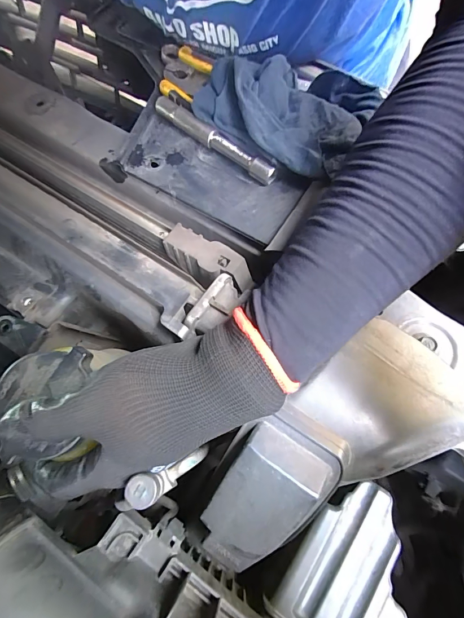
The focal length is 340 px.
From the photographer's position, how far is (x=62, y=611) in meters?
0.173

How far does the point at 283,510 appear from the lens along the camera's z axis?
18.4 centimetres

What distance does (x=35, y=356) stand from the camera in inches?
8.48

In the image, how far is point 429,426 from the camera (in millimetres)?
200

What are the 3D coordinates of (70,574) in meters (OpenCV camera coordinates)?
(-0.093, 0.154, 0.190)

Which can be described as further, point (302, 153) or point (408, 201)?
point (302, 153)

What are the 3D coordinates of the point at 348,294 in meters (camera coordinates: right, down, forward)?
(0.056, -0.006, 0.164)

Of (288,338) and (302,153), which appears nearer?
(288,338)

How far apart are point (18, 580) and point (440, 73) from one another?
330 mm

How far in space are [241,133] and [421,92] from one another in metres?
0.158

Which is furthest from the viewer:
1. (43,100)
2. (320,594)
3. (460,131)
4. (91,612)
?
(43,100)

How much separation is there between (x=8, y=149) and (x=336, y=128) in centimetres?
27.9

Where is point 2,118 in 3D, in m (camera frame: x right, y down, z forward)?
(-0.219, -0.180, 0.339)

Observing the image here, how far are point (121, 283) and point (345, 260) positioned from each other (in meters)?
0.158

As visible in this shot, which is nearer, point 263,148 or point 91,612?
point 91,612

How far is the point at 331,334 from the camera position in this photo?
169 mm

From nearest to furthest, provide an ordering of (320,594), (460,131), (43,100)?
(460,131)
(320,594)
(43,100)

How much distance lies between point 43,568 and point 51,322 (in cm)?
15.9

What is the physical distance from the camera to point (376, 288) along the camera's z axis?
0.554ft

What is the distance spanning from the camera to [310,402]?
204 millimetres

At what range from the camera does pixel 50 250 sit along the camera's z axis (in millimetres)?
263

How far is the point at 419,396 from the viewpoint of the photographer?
20.8cm

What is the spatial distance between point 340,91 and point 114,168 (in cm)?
21.5
